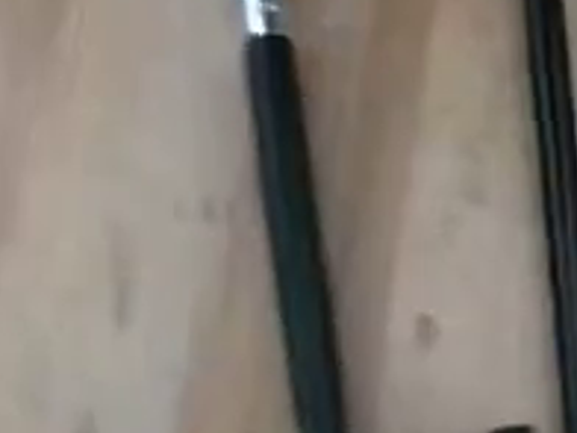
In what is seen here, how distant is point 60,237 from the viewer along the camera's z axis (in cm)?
9.4

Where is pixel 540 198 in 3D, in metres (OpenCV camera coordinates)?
(0.024, -0.002, 0.089)

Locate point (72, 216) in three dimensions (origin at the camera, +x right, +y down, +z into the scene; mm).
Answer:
(-19, 0, 94)

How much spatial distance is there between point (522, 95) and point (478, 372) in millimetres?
27

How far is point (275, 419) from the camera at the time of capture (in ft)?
0.288

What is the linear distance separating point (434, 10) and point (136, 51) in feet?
0.093

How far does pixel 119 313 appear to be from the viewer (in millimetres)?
91

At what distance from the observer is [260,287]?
9.0 centimetres

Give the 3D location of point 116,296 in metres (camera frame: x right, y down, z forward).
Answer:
(-0.015, 0.007, 0.092)

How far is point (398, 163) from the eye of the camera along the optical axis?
92 millimetres

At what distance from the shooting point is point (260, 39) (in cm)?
9.3

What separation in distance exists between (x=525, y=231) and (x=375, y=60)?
0.022 m

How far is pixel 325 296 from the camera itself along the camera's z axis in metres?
0.088

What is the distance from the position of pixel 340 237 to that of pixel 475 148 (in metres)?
0.015

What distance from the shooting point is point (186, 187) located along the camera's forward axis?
3.67 inches

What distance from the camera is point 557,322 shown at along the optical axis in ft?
0.281
